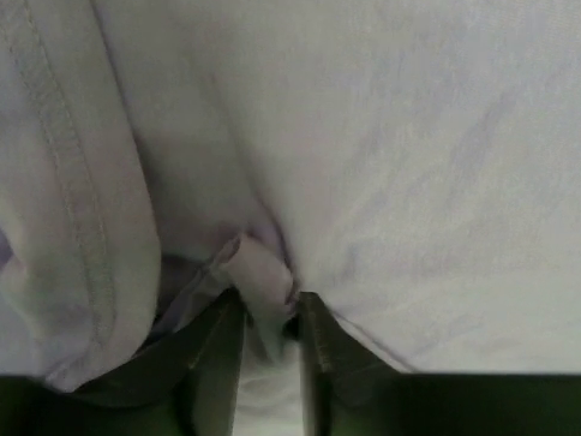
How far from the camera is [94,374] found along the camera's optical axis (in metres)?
0.15

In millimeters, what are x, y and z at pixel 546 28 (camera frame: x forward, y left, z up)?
(127, -67, 50)

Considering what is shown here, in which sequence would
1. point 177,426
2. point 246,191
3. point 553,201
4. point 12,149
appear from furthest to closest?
point 553,201 > point 246,191 > point 12,149 > point 177,426

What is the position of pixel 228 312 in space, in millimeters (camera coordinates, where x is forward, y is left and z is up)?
(122, 16, -25)

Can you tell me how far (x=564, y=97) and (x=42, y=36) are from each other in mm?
138

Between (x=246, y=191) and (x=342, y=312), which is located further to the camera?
(x=342, y=312)

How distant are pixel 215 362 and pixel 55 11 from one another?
0.08 meters

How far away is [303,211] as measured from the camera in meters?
0.14

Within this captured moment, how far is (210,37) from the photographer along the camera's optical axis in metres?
0.11

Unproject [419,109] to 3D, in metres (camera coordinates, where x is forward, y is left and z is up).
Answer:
(0.132, -0.036, 0.030)

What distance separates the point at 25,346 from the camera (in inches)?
5.78

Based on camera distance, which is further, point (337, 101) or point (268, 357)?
point (268, 357)

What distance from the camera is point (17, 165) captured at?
114mm

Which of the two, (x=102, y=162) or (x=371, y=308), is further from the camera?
(x=371, y=308)

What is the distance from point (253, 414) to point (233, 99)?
12.6cm

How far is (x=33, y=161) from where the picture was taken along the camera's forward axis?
0.11 m

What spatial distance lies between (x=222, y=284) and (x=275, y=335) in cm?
3.0

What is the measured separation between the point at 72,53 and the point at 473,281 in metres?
0.15

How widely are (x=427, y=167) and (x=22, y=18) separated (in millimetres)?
110

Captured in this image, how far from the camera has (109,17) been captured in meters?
0.10

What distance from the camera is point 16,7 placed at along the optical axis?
99mm

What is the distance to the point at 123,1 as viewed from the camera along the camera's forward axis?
0.10 metres

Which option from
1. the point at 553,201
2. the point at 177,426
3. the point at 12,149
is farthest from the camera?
the point at 553,201
